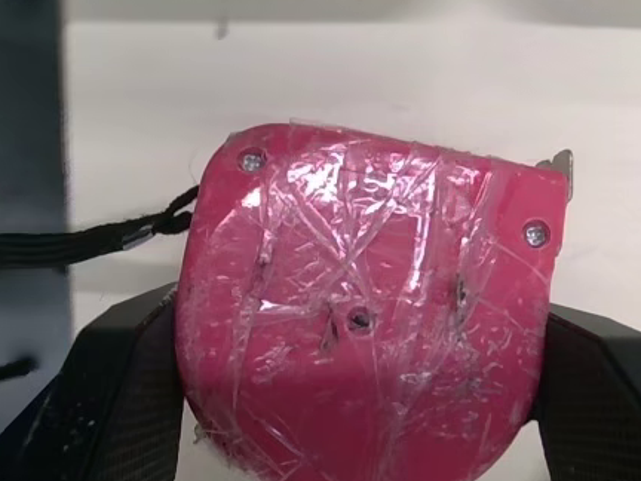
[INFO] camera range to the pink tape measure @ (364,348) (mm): 83
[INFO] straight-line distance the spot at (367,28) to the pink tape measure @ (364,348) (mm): 77
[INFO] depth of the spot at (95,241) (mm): 117
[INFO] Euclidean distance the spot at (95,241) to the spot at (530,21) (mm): 107
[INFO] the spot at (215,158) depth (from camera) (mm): 90
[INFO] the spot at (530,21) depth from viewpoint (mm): 135
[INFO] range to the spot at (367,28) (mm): 130
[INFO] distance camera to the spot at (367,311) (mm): 84
